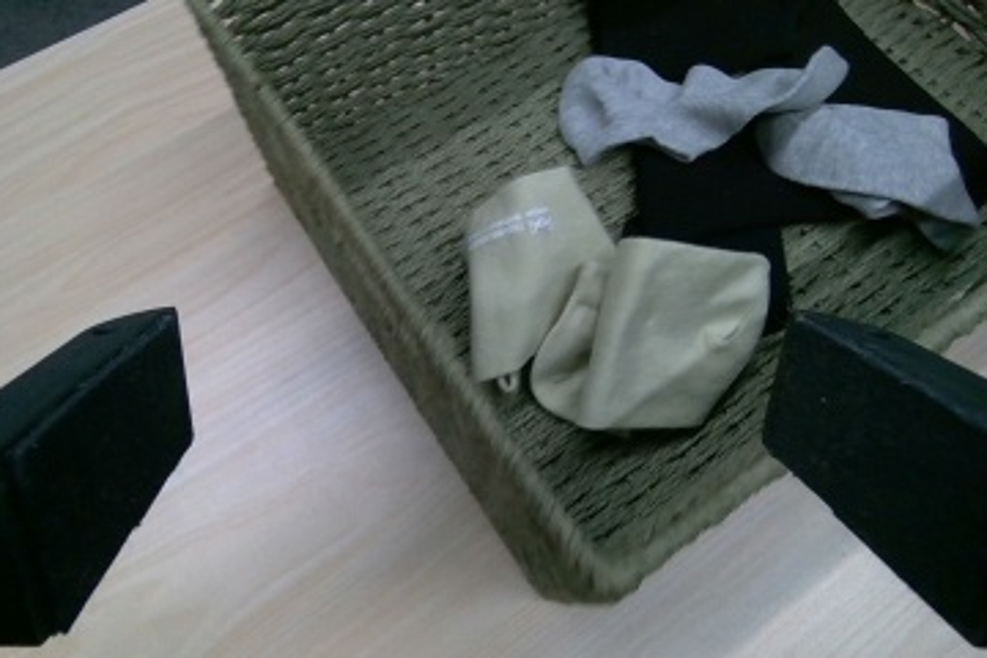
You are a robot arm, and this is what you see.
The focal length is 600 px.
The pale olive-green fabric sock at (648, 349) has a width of 9 cm.
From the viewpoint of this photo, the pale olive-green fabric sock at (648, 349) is 25 cm away.
